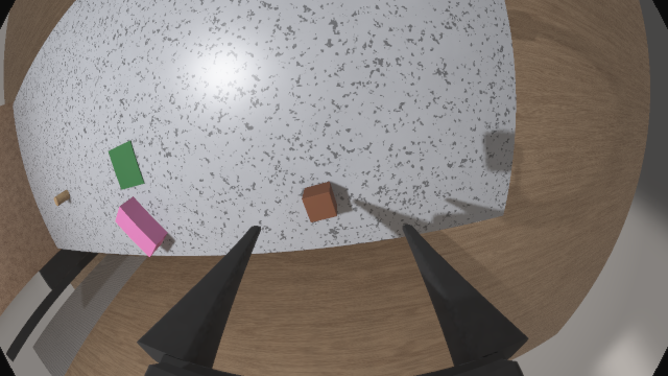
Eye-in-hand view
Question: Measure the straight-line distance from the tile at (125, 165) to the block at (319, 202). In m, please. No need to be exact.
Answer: 0.31m or so.

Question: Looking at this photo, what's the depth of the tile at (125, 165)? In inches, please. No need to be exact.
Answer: Estimated at 10in.

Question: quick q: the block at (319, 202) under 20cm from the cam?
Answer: No

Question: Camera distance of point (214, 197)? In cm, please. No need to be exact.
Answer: Estimated at 28cm.

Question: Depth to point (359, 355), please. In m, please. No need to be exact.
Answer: It's 0.43m away.

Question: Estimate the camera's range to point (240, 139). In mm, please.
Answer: The camera is 248mm from point (240, 139).

